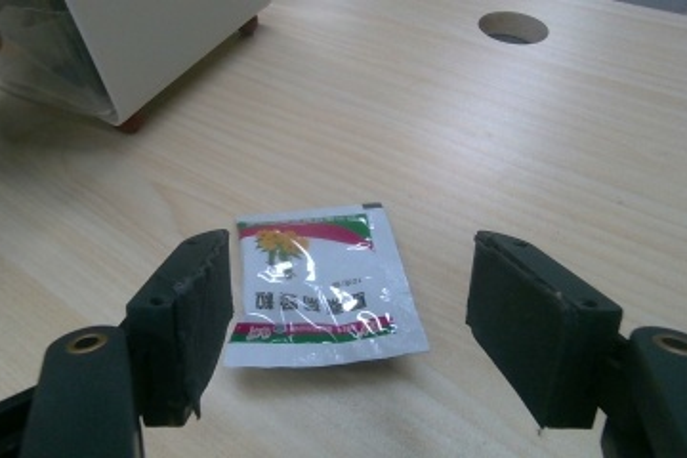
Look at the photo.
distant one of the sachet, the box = the box
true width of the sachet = 7 cm
